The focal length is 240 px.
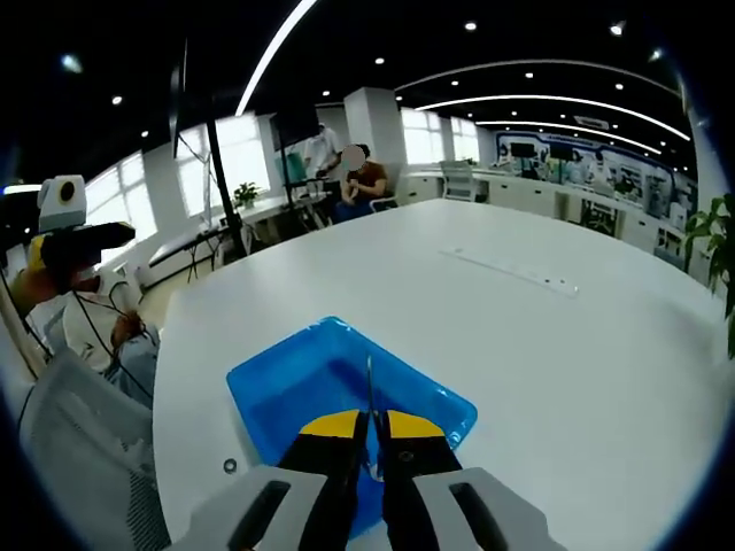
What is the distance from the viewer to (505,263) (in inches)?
16.04

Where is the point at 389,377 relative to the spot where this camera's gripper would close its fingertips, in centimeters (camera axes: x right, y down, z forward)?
(1.1, 0.5, 5.8)

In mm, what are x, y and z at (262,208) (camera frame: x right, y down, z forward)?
(-1052, -821, 2085)

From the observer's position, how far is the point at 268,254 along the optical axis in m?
0.64

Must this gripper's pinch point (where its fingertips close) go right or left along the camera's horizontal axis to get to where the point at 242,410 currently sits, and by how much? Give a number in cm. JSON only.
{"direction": "left", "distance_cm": 9.9}

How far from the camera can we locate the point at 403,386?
6.78 inches

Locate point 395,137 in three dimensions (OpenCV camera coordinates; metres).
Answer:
(0.391, -2.480, 3.276)

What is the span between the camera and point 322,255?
556 millimetres

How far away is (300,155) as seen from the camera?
157.3 centimetres

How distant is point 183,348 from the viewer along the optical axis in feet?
0.97

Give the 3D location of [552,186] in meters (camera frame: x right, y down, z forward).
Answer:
(1.845, -1.081, 1.772)

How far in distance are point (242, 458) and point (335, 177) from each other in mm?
2526

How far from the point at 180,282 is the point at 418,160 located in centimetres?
507.3

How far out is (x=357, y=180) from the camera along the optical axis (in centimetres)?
185.3

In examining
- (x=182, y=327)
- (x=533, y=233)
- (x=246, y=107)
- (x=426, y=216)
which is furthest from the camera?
(x=246, y=107)

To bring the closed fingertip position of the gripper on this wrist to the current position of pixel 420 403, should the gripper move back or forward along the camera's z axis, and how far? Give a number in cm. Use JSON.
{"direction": "forward", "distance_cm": 3.6}

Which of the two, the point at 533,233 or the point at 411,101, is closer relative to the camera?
the point at 533,233

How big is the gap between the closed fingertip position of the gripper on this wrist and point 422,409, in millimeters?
55

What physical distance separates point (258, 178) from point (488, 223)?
4032 mm

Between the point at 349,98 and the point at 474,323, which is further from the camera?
the point at 349,98

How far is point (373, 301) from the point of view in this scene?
351mm

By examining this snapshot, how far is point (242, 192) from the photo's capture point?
8.145 ft

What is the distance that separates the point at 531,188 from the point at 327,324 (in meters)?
2.42

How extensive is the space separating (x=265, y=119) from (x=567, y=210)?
187.89 inches

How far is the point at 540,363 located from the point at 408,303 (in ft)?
0.63

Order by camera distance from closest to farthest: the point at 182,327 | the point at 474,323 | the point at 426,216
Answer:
the point at 474,323 < the point at 182,327 < the point at 426,216
